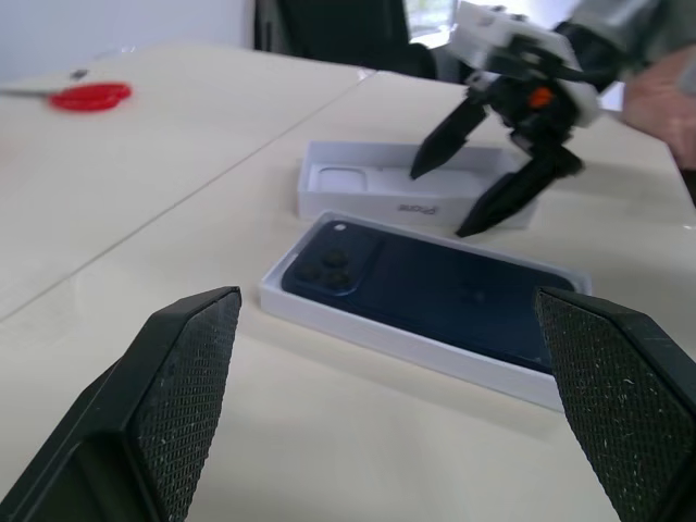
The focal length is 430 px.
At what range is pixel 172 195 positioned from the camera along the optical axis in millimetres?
338

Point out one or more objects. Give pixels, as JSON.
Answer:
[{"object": "phone", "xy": [435, 294]}, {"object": "lid", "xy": [382, 190]}]

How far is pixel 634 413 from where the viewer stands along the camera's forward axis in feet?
0.219

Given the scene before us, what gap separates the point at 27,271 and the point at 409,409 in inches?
9.62

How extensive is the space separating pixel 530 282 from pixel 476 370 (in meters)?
0.075

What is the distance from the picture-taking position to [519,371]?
19.4cm

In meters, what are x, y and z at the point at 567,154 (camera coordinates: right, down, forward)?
(0.137, -0.068, 0.267)

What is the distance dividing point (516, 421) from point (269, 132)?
1.196 ft

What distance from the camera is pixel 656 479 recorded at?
0.203 feet

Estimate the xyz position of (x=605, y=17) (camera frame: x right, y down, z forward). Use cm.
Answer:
(15.8, -15.2, 26.1)

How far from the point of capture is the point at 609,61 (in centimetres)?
26.5

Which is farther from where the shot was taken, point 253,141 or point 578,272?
point 253,141

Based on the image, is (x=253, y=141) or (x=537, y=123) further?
(x=253, y=141)

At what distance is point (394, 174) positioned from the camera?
14.50 inches

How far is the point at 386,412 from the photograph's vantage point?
19.2cm

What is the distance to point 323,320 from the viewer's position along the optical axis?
22.5cm

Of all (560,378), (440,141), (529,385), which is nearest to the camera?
(560,378)

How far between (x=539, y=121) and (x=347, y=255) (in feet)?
0.470
